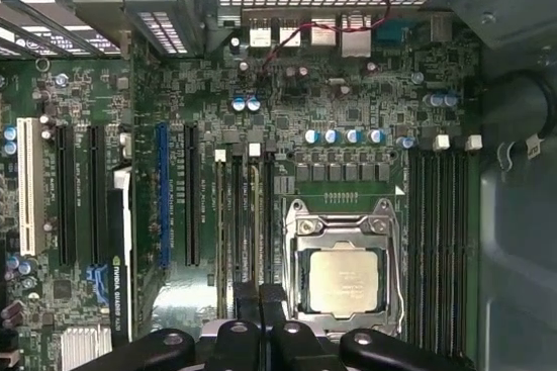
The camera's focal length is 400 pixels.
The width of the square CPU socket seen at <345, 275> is 4 cm.
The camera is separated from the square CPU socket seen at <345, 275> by 25 cm.
